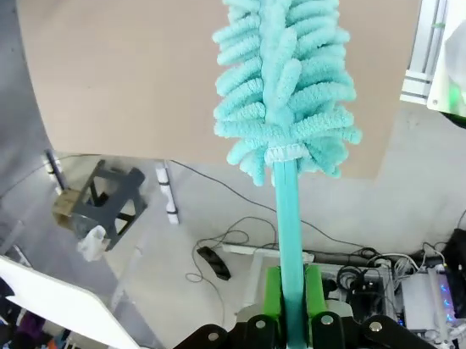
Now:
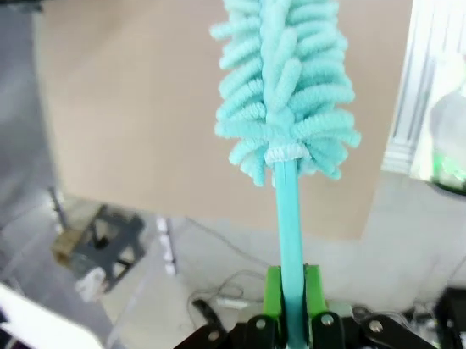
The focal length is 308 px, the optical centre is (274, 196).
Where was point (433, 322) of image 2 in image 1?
[443, 265]
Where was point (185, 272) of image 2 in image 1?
[189, 221]
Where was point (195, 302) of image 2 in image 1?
[200, 251]
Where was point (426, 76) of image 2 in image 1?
[441, 4]
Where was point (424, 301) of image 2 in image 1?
[433, 243]
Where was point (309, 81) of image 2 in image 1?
moved
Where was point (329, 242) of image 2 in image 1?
[334, 184]
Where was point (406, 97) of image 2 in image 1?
[420, 26]
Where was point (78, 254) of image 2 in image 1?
[77, 214]
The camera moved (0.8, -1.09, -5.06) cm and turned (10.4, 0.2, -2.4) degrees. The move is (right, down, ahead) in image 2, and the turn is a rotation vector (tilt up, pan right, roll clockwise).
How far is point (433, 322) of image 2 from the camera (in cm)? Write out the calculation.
Match in image 1: (443, 265)
Lens distortion: too large to triangulate
Estimated depth ≈ 166.4 cm
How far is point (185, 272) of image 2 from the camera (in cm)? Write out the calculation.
Match in image 1: (189, 221)
Lens distortion: small
Without the rotation = (189, 221) rotated by (-10.4, -0.2, 2.4) degrees = (183, 275)
Shift in y = 275 − 272 = 3 px, too small to triangulate
Estimated depth ≈ 188.0 cm
